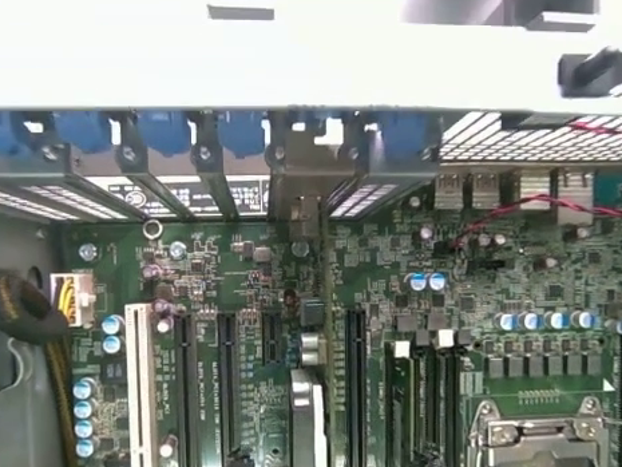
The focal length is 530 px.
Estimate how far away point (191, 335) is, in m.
0.249
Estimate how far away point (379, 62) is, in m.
0.104
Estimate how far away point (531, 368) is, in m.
0.261
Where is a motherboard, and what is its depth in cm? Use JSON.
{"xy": [420, 327], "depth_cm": 26.1}
